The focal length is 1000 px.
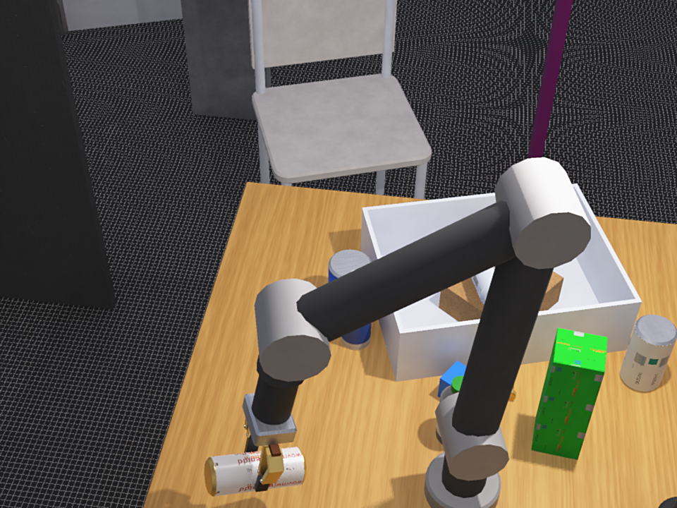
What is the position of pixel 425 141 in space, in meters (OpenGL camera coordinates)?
(0.240, 0.310, -2.752)

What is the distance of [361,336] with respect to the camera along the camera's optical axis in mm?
1663

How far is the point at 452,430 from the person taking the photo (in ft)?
4.47

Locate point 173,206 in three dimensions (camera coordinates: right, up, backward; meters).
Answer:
(-0.535, 0.155, -3.240)

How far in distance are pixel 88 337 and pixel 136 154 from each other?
0.83m

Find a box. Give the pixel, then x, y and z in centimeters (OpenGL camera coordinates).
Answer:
(569,393), at (33.1, -20.0, -143.1)

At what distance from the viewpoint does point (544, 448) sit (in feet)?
5.02

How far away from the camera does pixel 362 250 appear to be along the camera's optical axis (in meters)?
1.82

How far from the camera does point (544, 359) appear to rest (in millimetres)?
1669

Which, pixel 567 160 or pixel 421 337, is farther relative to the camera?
pixel 567 160

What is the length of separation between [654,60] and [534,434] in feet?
8.98

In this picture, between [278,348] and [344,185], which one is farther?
[344,185]

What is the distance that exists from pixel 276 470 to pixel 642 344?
2.074ft

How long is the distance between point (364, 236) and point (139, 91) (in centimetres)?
215.4

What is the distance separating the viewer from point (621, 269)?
5.450 ft

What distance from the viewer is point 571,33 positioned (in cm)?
403.0

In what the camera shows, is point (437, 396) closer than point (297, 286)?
No

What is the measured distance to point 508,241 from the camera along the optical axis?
1.09 meters
